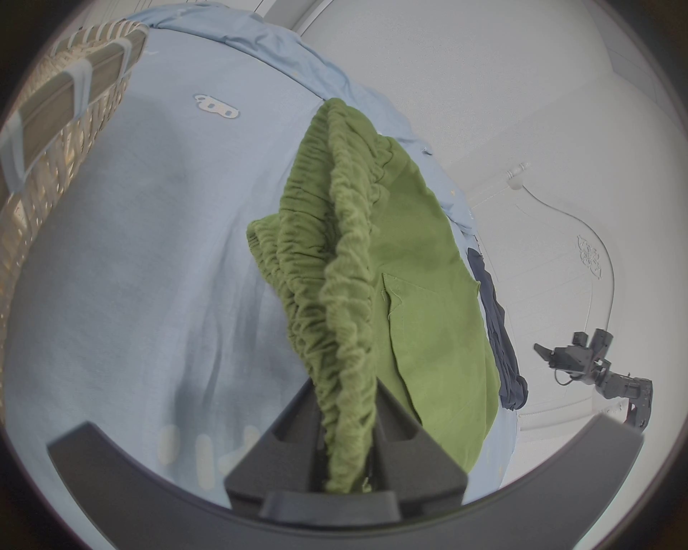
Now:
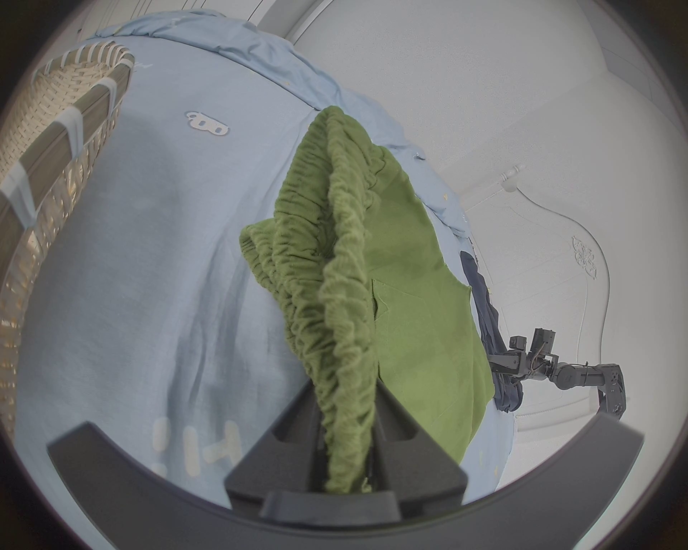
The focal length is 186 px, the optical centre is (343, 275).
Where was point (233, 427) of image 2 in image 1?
[254, 433]
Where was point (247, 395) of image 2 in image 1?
[268, 396]
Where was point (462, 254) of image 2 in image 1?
[469, 250]
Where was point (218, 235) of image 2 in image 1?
[233, 218]
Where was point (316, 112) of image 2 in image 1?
[322, 103]
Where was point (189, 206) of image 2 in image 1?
[201, 186]
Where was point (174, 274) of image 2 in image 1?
[184, 259]
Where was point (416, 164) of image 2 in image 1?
[424, 158]
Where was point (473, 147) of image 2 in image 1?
[478, 144]
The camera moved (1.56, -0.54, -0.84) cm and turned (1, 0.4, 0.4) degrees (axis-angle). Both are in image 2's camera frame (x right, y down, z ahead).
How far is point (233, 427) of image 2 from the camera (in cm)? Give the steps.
Match in image 1: (254, 433)
Lens distortion: too large to triangulate
Depth: about 6.8 cm
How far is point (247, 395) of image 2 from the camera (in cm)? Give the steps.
Match in image 1: (268, 396)
Lens distortion: too large to triangulate
Depth: about 8.1 cm
